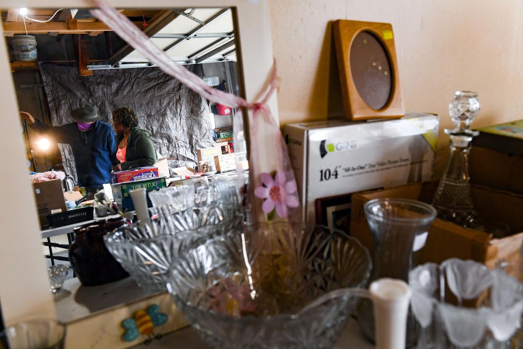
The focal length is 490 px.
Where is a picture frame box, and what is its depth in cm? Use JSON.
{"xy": [368, 69], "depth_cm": 105.3}
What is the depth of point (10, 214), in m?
0.828
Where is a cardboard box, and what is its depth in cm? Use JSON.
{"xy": [360, 156], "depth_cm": 103.3}
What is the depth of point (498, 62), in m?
1.310
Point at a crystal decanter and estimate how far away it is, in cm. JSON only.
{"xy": [458, 163], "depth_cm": 100.9}
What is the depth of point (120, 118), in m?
1.077
